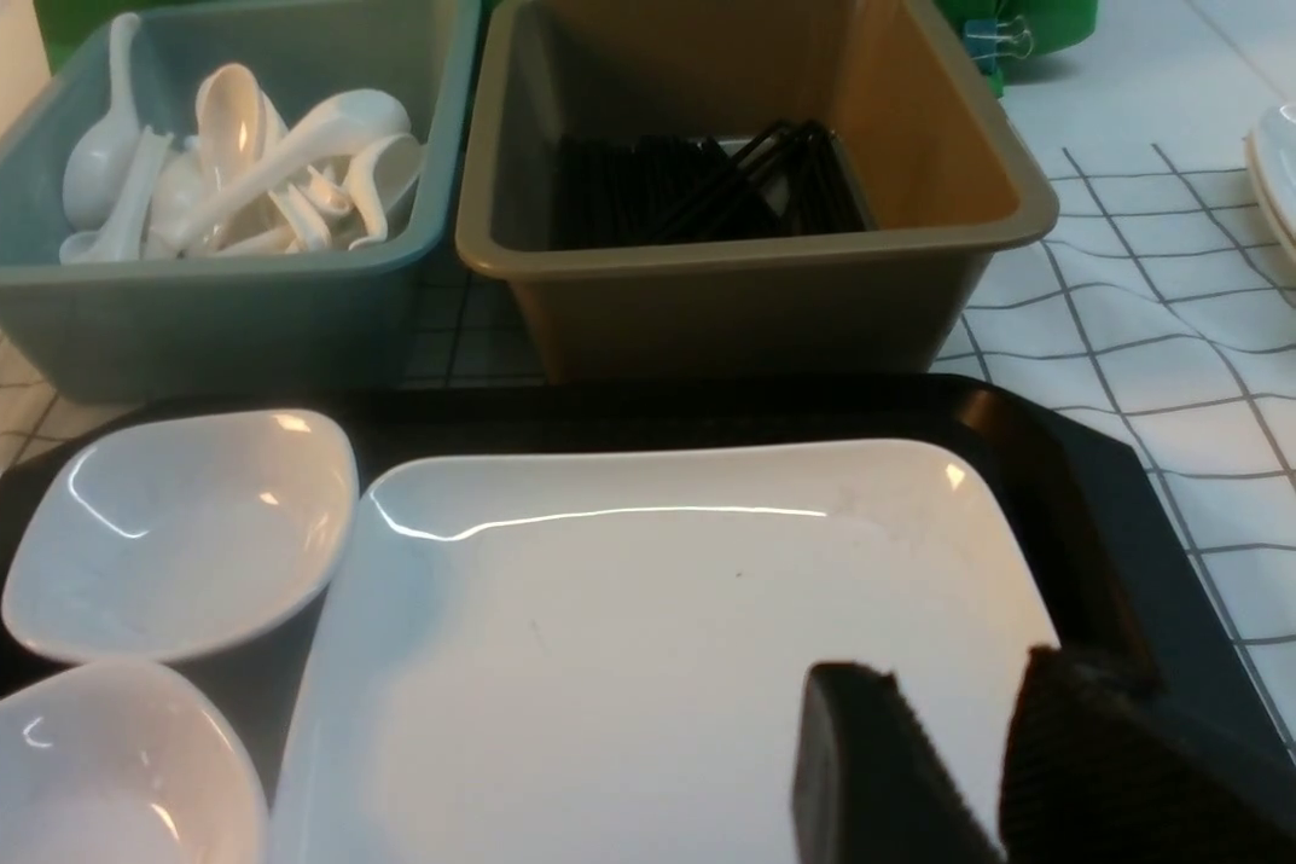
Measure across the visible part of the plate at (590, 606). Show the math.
Physical span ~ 24.8 cm
Edges: (304, 676), (1030, 645)
Apparent span = sqrt((1030 - 304)**2 + (676 - 645)**2) = 727 px
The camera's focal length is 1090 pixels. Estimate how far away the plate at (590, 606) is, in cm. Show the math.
Depth = focal length * physical span / apparent span = 1090 * 24.8 / 727 = 37.2 cm
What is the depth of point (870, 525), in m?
0.423
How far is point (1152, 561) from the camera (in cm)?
36.3
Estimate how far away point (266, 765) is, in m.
0.375
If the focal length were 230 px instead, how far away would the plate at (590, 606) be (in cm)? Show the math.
Depth = focal length * physical span / apparent span = 230 * 24.8 / 727 = 7.8 cm
